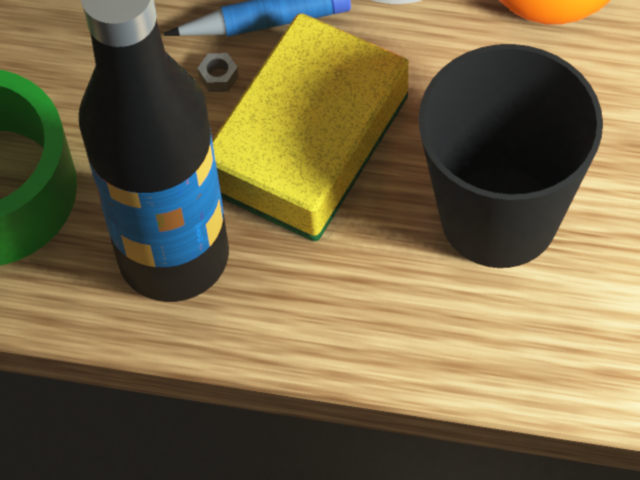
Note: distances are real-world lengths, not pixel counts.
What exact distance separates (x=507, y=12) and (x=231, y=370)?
0.27 m

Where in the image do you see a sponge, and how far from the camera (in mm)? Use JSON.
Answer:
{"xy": [308, 125], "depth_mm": 951}

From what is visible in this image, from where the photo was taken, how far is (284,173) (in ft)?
3.07

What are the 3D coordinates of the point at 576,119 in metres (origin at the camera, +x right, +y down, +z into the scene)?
(0.129, -0.061, 0.904)

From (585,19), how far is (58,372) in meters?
0.36

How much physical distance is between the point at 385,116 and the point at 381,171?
0.099ft

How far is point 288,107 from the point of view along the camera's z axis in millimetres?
956

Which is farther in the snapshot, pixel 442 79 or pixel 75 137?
pixel 75 137

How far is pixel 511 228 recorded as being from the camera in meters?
0.89

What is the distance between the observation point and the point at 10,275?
0.95 meters

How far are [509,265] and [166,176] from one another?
0.682 ft

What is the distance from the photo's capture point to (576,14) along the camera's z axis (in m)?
0.98

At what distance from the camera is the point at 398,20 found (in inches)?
40.33

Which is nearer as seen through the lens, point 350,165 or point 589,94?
point 589,94

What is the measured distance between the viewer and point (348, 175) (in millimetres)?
955

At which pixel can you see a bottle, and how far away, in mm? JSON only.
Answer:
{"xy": [151, 156], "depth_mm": 818}

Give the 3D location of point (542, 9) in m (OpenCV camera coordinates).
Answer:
(0.121, -0.126, 0.978)

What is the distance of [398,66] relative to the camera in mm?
967

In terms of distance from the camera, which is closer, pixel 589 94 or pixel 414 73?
pixel 589 94
